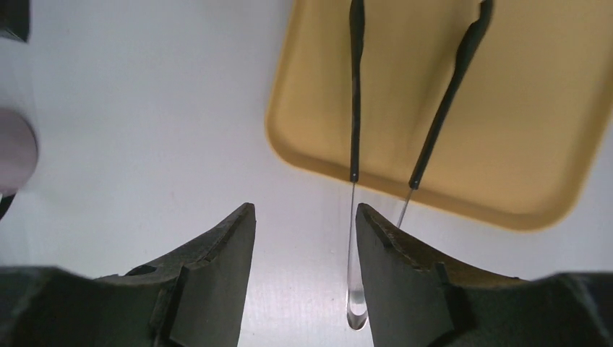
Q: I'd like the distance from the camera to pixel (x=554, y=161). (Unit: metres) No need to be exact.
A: ~0.21 metres
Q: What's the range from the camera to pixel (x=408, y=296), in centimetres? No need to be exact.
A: ~7 centimetres
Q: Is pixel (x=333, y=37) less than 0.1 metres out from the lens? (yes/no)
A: No
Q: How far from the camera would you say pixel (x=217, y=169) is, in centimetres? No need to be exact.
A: ~26 centimetres
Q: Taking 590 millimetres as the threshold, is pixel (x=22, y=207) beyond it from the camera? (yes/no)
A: No
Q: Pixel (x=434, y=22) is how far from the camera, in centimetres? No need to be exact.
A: ~22 centimetres
